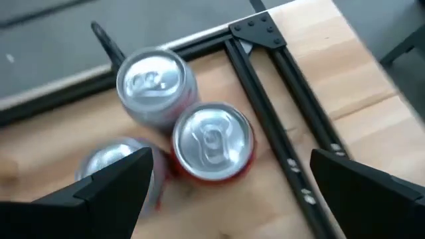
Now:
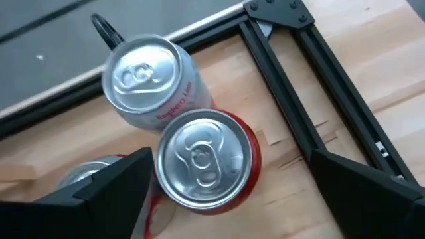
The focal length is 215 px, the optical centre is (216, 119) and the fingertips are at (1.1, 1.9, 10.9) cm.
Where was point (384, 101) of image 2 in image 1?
[339, 112]
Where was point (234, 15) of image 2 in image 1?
[220, 34]
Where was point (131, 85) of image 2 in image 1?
[141, 88]
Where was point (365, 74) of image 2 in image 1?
[325, 89]
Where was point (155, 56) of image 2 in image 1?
[162, 66]
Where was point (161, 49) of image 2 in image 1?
[167, 60]
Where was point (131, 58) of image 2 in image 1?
[141, 66]
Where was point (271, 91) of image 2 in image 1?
[251, 100]
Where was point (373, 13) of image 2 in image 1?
[331, 42]
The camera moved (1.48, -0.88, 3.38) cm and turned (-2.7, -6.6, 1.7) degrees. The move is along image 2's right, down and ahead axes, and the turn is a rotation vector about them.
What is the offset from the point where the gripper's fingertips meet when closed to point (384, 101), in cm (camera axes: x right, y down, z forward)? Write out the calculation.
In image 1: (339, 112)
Lens distortion: small
Without the rotation = (339, 112) rotated by (2.7, 6.6, -1.7) degrees = (374, 97)
Disparity in x = 374 - 384 = -10 px
Pixels from centre = 374 - 216 = 158 px
Depth = (focal length * move right - pixels from centre * move ahead) / disparity = (215 * 1.48 - 158 * 3.38) / (-10) = (318.2 - 534.04) / (-10) = -215.84 / (-10) = 21.6 cm
Right of the camera ~ 17.1 cm
Down from the camera ~ -1.8 cm
From the fingertips = (right, down, depth) - fingertips = (17.1, -1.8, 21.6) - (1.1, 1.9, 10.9) = (16.0, -3.7, 10.7) cm
Between the fingers? no
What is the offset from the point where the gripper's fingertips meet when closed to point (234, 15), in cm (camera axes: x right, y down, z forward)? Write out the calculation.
In image 1: (220, 34)
Lens distortion: small, but the point shifts too little to triangulate reliably
Depth by eye ~ 25.8 cm
Right of the camera = (x - centre x) * depth / focal length = (234 - 216) * 25.8 / 215 = 2.2 cm
Down from the camera = (y - centre y) * depth / focal length = (15 - 119) * 25.8 / 215 = -12.5 cm
From the fingertips = (right, down, depth) - fingertips = (2.2, -12.5, 25.8) - (1.1, 1.9, 10.9) = (1.1, -14.4, 14.9) cm
Between the fingers? no
